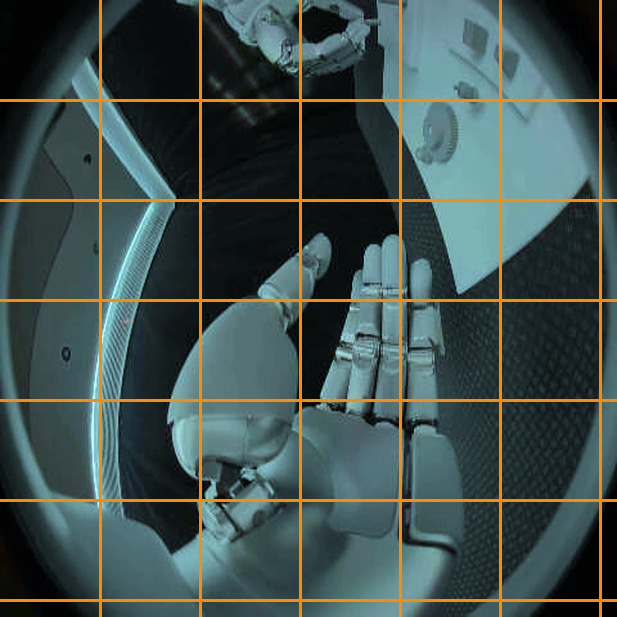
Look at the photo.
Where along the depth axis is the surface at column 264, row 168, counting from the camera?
1132 mm

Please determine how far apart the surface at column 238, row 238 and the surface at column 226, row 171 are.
692 mm

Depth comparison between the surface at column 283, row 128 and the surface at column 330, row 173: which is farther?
The surface at column 283, row 128

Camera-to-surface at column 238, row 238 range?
1001 mm

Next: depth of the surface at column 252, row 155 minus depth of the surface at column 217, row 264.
255 mm

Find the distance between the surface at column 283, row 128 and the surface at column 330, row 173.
666 mm

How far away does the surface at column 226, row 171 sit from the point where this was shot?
1227 mm

